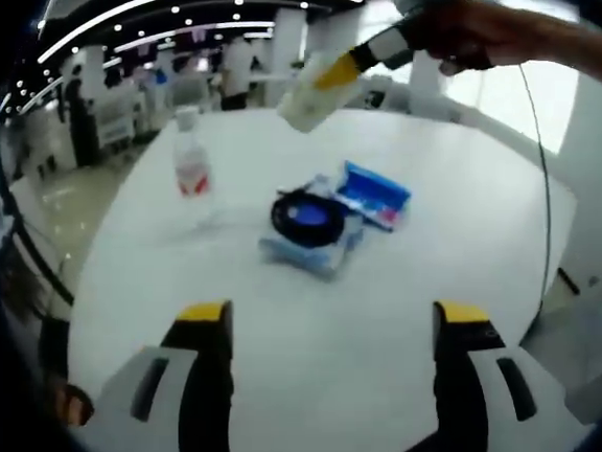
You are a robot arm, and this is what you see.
Q: Roughly how long would you say the blue tissue pack at pixel 375,197 is (cm)? Leave out the unit.
A: 12
Q: Please report the distance between the lens and the blue tissue pack at pixel 375,197. (Unit: cm) Leave out the unit.
A: 37
